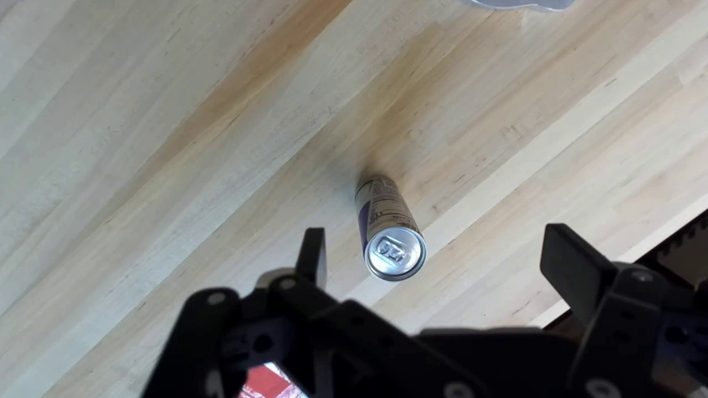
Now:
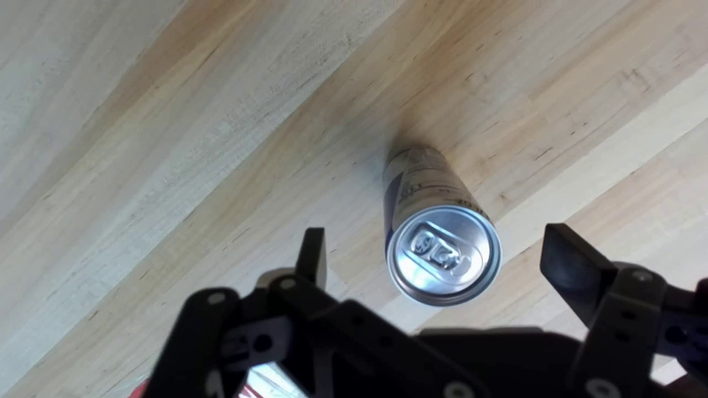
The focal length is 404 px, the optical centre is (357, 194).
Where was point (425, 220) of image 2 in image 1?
[385, 234]
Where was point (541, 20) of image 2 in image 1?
[453, 96]
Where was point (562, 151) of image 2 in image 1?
[471, 177]
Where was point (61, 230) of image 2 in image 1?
[118, 245]
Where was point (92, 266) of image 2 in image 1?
[141, 270]
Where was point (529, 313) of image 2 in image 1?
[456, 283]
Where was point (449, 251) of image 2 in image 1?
[398, 251]
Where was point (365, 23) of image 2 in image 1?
[340, 99]
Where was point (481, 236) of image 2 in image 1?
[415, 242]
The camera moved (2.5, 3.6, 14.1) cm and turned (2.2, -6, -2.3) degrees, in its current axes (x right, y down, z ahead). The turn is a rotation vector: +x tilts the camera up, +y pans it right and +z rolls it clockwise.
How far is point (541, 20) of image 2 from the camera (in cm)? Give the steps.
Same point in image 1: (453, 96)
Lens distortion: small
With the camera's turn undone = (453, 96) rotated by (-2.2, 6, 2.3) degrees = (502, 114)
Parallax in y = 114 − 20 = 94 px
Pixels from centre = 114 − 194 = -80 px
Depth = (focal length × move down − pixels from centre × move ahead) / parallax = (404 × 3.6 − (-80) × 14.1) / 94 = (1454.4 − (-1128)) / 94 = 2582.4 / 94 = 27.5 cm
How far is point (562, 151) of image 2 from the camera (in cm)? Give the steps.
Same point in image 1: (471, 177)
Lens distortion: small
With the camera's turn undone = (471, 177) rotated by (-2.2, 6, 2.3) degrees = (518, 198)
Parallax in y = 198 − 151 = 47 px
Pixels from centre = 198 − 194 = 4 px
Depth = (focal length × move down − pixels from centre × move ahead) / parallax = (404 × 3.6 − 4 × 14.1) / 47 = (1454.4 − 56.4) / 47 = 1398 / 47 = 29.7 cm
